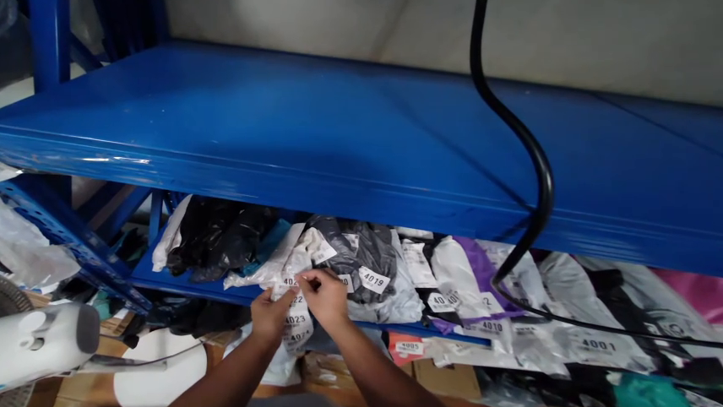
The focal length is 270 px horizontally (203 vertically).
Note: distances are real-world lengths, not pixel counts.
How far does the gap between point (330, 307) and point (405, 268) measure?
20.0 centimetres

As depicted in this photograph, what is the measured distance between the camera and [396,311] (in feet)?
1.77

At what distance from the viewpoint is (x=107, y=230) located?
0.37 m

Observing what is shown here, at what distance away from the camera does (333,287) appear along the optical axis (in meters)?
0.47

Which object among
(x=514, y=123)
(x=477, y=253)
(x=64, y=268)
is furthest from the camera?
(x=477, y=253)

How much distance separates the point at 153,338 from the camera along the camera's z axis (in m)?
1.00

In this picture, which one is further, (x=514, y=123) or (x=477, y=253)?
(x=477, y=253)

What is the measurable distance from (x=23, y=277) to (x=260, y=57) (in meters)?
0.63

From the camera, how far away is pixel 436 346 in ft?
2.83

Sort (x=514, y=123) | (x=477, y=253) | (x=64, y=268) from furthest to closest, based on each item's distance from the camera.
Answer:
(x=477, y=253) > (x=64, y=268) > (x=514, y=123)

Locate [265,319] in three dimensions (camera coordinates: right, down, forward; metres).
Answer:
(-0.150, 0.247, 0.422)

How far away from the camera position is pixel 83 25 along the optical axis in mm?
246

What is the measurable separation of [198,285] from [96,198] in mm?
319

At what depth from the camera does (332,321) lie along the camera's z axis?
0.44 m

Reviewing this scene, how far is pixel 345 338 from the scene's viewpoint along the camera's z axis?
418 millimetres

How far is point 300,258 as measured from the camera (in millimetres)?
529

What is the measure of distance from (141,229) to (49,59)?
81.2cm

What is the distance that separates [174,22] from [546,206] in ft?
1.90

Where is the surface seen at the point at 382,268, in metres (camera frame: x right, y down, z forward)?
(0.032, 0.160, 0.562)

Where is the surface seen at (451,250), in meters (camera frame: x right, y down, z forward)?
(0.161, 0.118, 0.638)

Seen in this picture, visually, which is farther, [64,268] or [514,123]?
[64,268]

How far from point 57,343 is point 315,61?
2.155ft
